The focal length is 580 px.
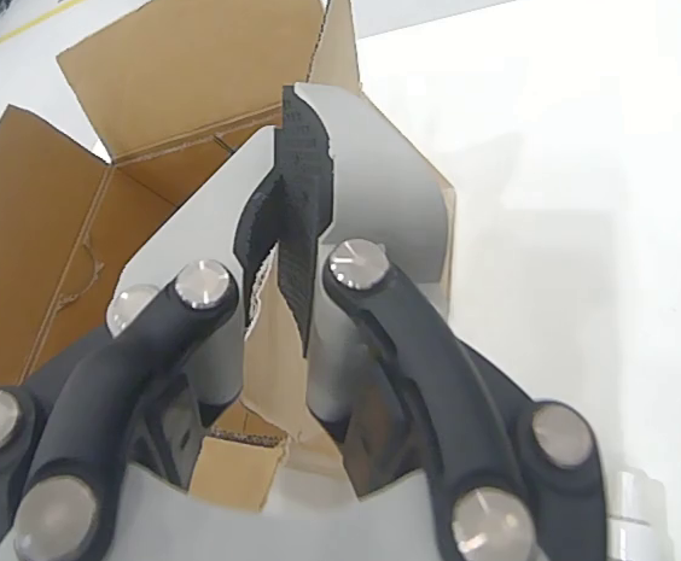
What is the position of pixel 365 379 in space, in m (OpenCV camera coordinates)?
(0.003, 0.015, 0.093)

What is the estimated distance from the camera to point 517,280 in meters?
0.46

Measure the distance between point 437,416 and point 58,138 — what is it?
538 millimetres

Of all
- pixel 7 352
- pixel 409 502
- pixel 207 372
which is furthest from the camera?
pixel 7 352

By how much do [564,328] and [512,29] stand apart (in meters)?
0.29

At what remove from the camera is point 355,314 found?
8.7 centimetres

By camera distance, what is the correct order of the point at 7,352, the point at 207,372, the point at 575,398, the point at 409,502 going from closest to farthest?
1. the point at 409,502
2. the point at 207,372
3. the point at 575,398
4. the point at 7,352

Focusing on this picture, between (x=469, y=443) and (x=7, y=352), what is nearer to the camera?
(x=469, y=443)

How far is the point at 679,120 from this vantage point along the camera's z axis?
16.61 inches

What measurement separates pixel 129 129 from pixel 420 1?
4.615 feet

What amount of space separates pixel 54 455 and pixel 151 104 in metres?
0.45

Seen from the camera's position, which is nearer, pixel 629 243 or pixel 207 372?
pixel 207 372

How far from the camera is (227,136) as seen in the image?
0.46m

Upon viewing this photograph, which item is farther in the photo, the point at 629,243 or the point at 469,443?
the point at 629,243

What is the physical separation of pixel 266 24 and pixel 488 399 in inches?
13.65

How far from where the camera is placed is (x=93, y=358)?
0.08 m

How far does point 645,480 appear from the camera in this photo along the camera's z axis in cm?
36.9

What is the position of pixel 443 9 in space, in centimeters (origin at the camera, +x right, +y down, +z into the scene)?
(29.4, -76.9, 157.7)

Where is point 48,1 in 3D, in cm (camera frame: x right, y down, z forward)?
(-223.1, -203.6, 383.0)

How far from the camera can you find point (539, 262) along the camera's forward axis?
45.2 cm

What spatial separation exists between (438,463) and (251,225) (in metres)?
0.05

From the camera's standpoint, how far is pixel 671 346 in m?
0.38

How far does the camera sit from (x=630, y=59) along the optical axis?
459mm
